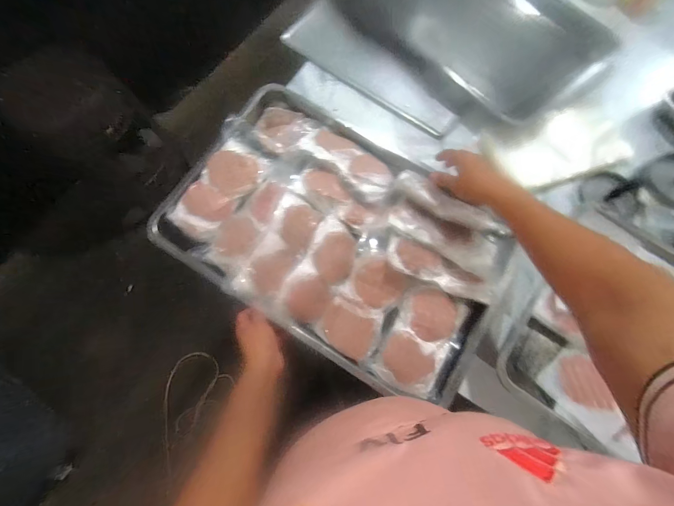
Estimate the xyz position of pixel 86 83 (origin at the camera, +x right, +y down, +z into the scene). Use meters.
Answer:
(-0.903, -0.612, 1.133)

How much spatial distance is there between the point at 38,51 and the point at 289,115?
3.453 ft

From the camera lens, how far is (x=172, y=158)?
1.404 m

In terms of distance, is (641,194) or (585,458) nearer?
(585,458)

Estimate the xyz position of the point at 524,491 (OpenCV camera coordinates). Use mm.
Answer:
(108, 137, 181)

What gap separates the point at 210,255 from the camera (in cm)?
55.3

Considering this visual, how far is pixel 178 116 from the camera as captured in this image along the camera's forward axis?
1.386m

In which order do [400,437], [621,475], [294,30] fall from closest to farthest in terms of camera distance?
[621,475] → [400,437] → [294,30]

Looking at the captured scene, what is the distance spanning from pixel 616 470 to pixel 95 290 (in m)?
1.468

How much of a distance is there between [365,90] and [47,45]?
1124mm

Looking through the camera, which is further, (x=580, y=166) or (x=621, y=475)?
(x=580, y=166)

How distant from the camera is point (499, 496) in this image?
0.179 metres

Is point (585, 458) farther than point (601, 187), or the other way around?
point (601, 187)

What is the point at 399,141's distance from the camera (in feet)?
2.265

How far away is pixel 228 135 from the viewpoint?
1.996ft

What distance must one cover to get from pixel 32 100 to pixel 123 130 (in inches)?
10.30

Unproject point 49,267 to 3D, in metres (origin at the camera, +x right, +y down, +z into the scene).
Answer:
(-1.017, 0.053, 1.110)

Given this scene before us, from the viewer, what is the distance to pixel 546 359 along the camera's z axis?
1.713 feet

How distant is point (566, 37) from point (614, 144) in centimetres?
29.9

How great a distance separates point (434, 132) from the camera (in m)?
0.686

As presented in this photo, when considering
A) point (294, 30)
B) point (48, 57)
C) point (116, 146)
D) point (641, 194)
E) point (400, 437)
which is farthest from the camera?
point (116, 146)

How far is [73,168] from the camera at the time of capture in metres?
1.175

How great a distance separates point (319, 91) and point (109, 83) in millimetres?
974
